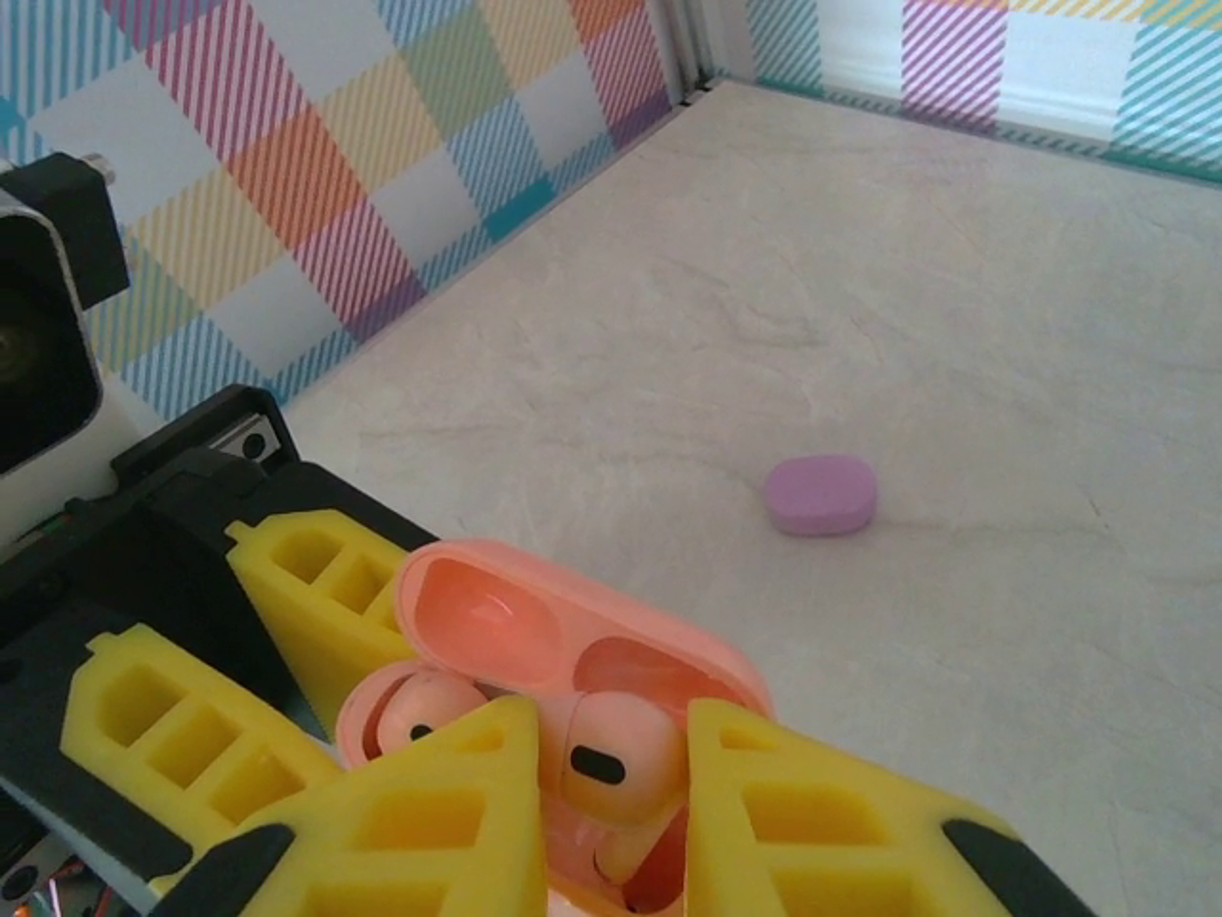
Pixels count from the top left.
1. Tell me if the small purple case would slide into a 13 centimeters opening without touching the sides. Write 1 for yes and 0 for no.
1
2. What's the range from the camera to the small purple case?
40.1 centimeters
